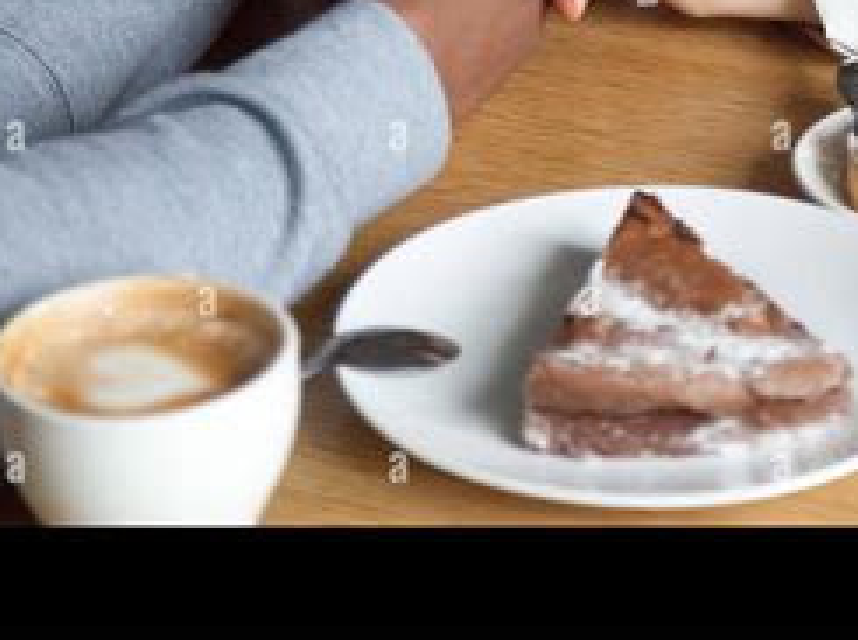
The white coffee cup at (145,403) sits 4 ft from the camera.
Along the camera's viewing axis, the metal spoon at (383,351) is 4 ft out.
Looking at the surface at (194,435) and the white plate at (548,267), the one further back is the white plate at (548,267).
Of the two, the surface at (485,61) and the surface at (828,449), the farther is the surface at (485,61).
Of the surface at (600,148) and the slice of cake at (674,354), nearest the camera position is the slice of cake at (674,354).
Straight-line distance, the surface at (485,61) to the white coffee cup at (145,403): 1 ft.
